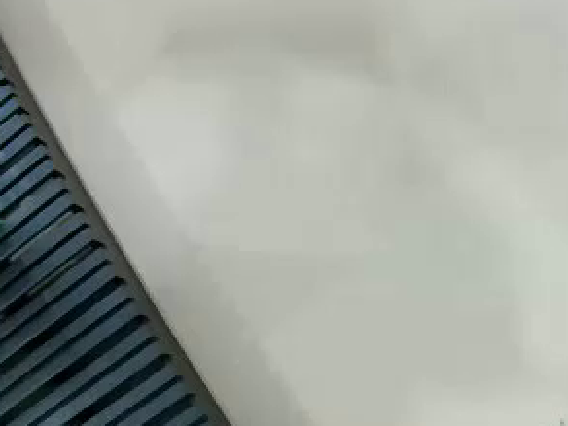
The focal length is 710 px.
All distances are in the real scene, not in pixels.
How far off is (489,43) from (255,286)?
127mm

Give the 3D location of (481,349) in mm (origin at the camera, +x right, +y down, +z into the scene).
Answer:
(69, 47, 236)

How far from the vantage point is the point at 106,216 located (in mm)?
269

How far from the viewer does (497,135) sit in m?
0.249

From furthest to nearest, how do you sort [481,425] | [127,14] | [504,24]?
[127,14] > [504,24] > [481,425]

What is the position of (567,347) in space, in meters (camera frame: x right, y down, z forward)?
(0.099, 0.046, 0.230)

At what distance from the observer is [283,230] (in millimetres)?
256

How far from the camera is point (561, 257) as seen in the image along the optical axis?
23.7 cm

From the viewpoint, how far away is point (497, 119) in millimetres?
250

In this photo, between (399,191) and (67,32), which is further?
(67,32)

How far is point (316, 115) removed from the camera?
0.859ft

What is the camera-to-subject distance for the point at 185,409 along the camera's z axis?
22.9 centimetres

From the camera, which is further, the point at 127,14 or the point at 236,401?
the point at 127,14

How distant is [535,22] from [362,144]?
8.4 centimetres

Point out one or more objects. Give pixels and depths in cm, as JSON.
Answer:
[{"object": "black slotted rack", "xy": [43, 368], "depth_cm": 23.9}]

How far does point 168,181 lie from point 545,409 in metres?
0.162

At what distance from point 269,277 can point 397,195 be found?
0.055m

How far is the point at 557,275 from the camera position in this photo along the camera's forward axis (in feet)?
0.774
